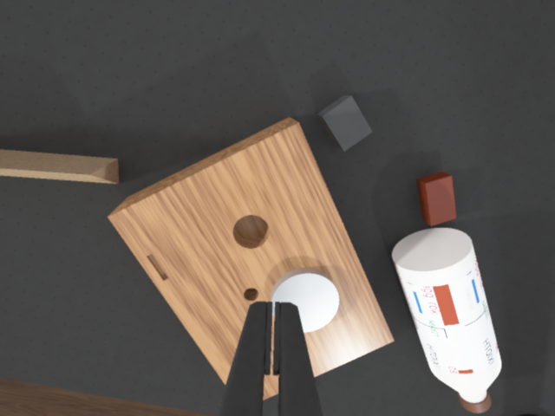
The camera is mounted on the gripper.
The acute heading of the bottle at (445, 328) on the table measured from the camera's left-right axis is 67 degrees.
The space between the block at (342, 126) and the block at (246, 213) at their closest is 2 centimeters.
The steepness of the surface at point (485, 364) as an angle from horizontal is 11 degrees.
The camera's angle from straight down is 20 degrees.
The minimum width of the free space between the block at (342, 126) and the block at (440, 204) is 7 centimeters.
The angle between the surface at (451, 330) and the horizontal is 24 degrees.
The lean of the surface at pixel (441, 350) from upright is 42 degrees.
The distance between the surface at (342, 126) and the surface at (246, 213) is 10 centimeters.
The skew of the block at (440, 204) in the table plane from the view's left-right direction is 74 degrees.
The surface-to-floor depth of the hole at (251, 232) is 2 centimeters.
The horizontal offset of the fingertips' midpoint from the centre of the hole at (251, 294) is 7 centimeters.
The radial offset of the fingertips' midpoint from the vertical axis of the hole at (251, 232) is 2 centimeters.
